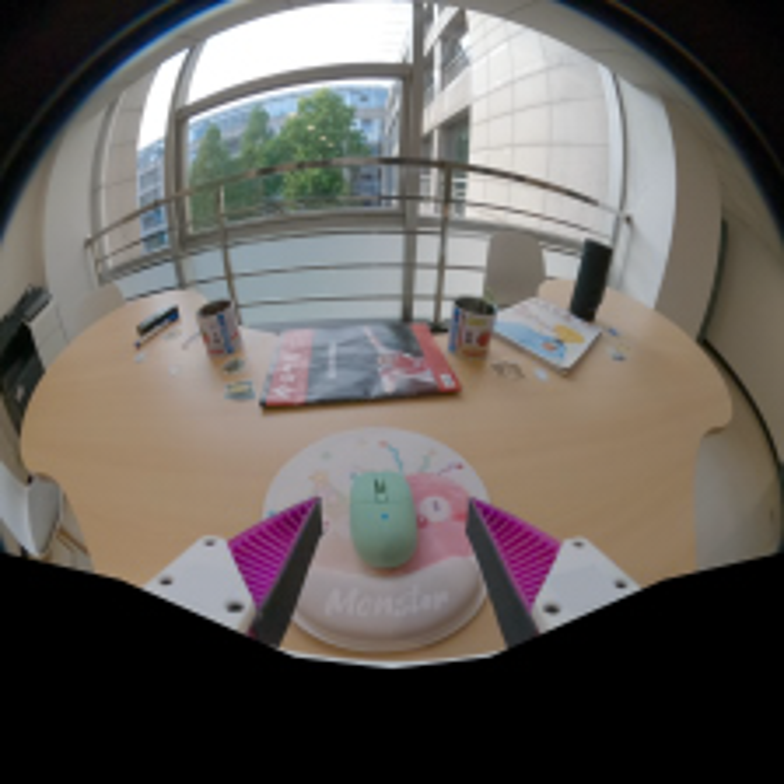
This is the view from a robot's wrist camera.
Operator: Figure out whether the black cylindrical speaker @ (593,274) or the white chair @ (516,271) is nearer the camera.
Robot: The black cylindrical speaker.
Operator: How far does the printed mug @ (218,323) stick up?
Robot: 3.3 in.
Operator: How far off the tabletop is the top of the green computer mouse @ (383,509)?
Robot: 1.6 in.
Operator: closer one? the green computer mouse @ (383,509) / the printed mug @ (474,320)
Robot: The green computer mouse.
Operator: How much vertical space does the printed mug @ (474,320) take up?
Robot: 3.2 in.
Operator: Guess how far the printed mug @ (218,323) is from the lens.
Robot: 17.8 in.
